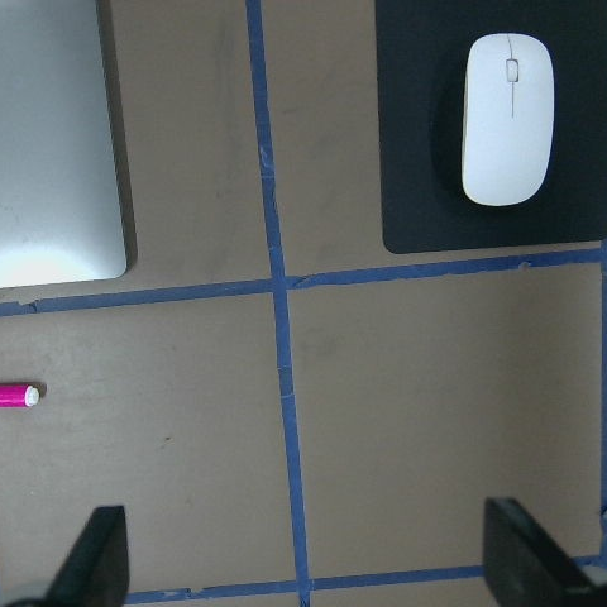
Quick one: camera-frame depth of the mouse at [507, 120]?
38.6 centimetres
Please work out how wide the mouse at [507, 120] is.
5.9 centimetres
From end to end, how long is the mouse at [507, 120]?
11.2 centimetres
